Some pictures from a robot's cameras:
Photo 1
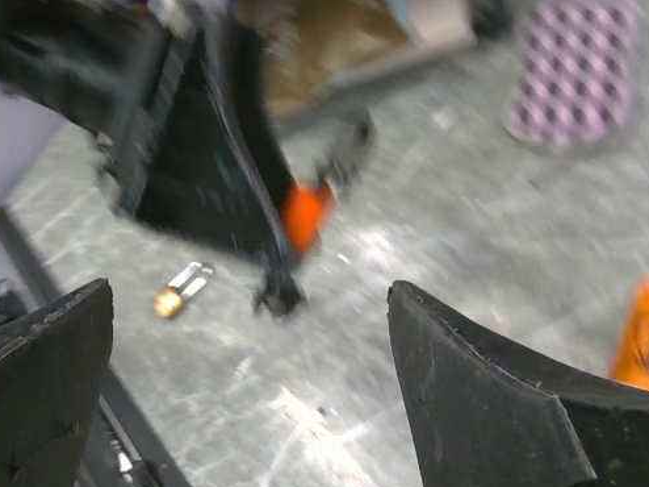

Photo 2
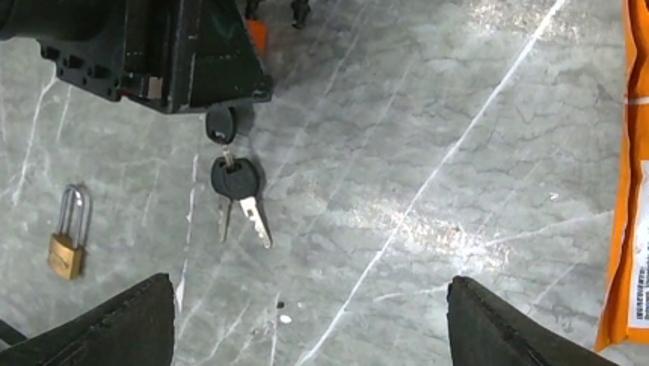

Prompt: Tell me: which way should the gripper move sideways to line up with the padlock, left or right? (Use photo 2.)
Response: left

